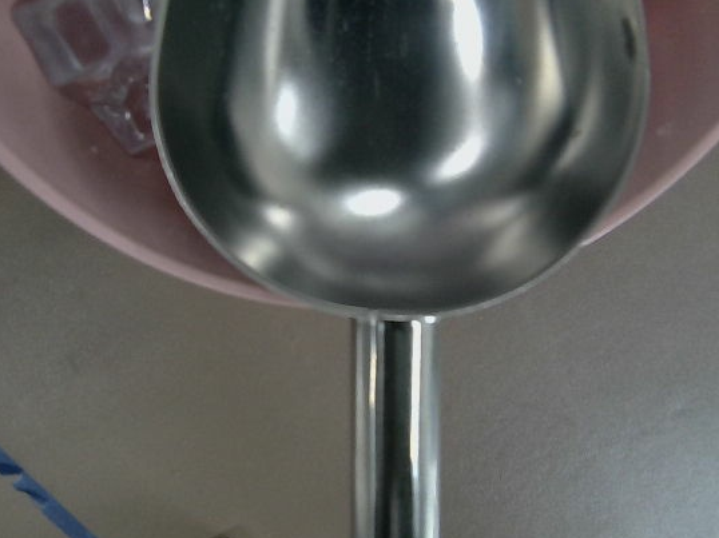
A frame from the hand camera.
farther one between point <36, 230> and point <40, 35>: Point <36, 230>.
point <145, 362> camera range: 26.1 cm.
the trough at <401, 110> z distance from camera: 13.9 cm.
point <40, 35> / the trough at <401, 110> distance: 8.8 cm.
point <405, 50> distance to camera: 13.9 cm.
